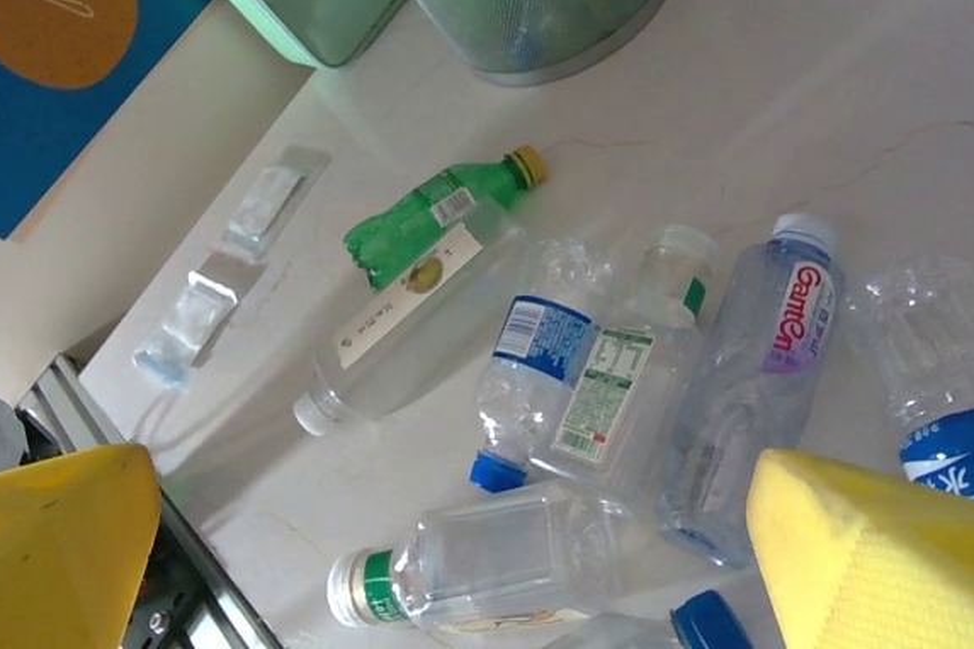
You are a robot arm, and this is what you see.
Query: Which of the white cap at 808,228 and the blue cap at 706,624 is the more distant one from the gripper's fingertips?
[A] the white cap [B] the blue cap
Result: A
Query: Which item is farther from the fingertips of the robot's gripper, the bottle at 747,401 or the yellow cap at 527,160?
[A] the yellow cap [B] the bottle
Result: A
